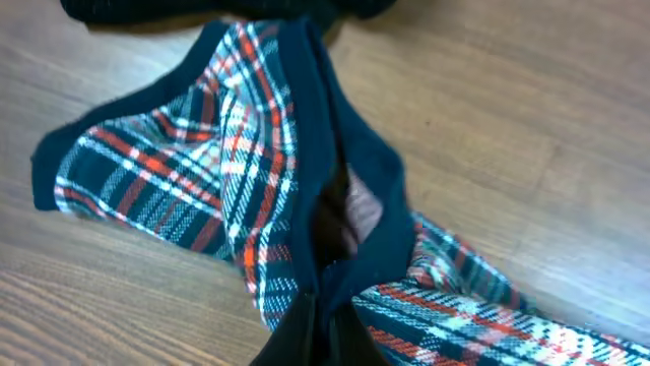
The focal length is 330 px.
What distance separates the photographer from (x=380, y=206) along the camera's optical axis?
21.4cm

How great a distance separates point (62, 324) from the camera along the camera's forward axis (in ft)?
0.663

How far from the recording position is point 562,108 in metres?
0.240

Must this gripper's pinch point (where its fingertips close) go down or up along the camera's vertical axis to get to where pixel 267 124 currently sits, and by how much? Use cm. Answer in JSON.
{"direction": "up", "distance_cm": 6.9}

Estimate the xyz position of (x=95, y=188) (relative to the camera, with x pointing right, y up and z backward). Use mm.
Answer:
(-131, -3, -187)

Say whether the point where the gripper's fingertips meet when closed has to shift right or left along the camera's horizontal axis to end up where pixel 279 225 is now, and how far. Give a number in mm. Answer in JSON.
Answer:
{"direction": "left", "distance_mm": 26}

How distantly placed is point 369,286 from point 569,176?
0.169 m

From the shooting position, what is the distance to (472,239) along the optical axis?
226 mm

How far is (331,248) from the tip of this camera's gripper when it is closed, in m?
0.118

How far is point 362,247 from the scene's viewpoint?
8.15 inches

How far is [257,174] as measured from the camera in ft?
0.630

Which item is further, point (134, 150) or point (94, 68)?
point (94, 68)

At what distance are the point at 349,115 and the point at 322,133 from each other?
31 millimetres

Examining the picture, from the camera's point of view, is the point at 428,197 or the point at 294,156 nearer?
the point at 294,156

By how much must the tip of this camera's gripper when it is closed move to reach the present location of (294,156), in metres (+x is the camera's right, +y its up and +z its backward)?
(-0.018, 0.050, -0.102)

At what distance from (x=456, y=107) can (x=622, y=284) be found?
17.2 centimetres

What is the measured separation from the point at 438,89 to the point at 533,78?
0.243 feet

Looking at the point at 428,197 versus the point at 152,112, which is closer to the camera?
the point at 152,112

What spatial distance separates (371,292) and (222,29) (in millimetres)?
188

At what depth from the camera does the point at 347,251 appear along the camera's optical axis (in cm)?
21.5

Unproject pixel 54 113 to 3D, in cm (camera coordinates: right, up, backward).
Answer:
(-17.6, 4.6, -21.1)

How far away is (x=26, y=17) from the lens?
215 millimetres

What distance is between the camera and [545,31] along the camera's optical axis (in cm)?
24.4

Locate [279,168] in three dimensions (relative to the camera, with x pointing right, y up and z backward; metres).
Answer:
(-0.027, 0.009, -0.195)

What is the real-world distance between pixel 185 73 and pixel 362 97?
11.8 centimetres
